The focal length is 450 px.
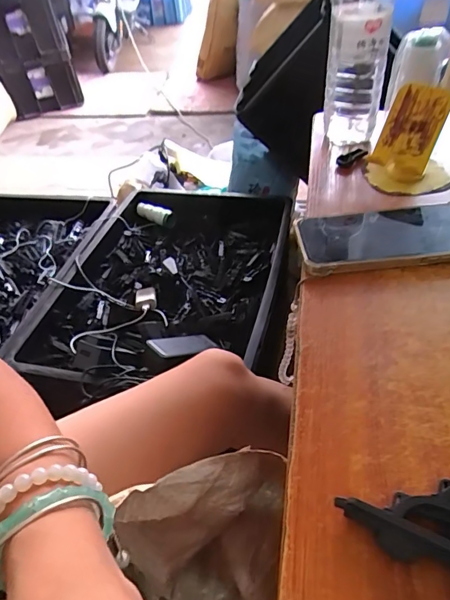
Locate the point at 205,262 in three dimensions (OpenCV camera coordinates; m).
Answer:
(-0.045, -0.084, 0.992)

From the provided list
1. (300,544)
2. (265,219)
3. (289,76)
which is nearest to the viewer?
(300,544)

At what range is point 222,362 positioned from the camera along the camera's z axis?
464mm

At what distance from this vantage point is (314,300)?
1.248 ft

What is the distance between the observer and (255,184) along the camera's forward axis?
114.3 cm

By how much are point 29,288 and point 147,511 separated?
760mm

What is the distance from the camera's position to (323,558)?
0.237 meters

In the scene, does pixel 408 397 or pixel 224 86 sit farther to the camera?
pixel 224 86

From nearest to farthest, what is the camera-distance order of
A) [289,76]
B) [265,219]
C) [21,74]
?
1. [289,76]
2. [265,219]
3. [21,74]

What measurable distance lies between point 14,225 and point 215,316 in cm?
64.9

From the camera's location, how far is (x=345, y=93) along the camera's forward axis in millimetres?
546

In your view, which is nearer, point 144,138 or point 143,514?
point 143,514

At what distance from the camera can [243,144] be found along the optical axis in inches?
44.28

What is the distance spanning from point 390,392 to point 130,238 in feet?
2.730

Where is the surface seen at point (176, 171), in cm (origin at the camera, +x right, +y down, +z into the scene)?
(-14.6, -39.1, 134.6)

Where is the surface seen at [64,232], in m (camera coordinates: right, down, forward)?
(-0.401, -0.169, 1.105)

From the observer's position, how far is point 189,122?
2.334 meters

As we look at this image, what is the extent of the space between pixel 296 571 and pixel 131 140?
89.92 inches

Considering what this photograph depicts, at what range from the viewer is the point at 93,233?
3.476 feet

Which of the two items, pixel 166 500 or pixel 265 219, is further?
pixel 265 219

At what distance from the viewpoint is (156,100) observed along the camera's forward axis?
2.567m

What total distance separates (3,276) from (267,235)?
23.92 inches

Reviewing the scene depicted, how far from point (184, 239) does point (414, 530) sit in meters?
0.864
